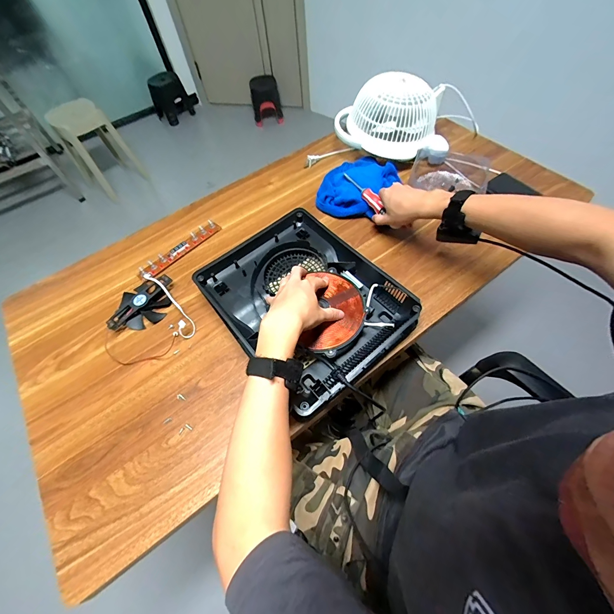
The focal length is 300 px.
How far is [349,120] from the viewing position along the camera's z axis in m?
0.81

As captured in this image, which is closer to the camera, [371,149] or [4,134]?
[371,149]

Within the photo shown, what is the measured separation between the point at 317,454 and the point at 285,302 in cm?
34.7

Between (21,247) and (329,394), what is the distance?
236.2 centimetres

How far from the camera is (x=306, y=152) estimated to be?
2.852 ft

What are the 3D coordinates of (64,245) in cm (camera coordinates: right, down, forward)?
(-164.4, -41.7, 205.6)

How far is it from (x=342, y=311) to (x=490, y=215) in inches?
10.35

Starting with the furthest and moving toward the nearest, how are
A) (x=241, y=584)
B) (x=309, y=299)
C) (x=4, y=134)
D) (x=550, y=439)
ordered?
(x=4, y=134) > (x=309, y=299) > (x=550, y=439) > (x=241, y=584)

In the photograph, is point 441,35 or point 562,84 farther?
point 562,84

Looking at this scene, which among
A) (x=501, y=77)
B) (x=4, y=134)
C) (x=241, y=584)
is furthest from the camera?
(x=4, y=134)

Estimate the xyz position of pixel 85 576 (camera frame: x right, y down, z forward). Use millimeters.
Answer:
(-292, 356, 401)

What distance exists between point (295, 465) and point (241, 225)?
20.70 inches

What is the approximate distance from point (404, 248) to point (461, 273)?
0.12 metres

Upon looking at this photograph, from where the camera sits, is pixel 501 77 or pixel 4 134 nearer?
pixel 501 77

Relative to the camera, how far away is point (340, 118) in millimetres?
825

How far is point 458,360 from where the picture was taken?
1314 millimetres

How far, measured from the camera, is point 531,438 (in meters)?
0.31

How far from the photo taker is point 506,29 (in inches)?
18.42

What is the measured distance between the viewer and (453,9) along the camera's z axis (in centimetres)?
48.3

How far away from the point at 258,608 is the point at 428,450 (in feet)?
1.40

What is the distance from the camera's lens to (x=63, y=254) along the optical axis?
2056mm

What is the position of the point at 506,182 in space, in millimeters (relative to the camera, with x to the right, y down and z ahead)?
(457, -284, 693)

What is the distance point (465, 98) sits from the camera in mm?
754
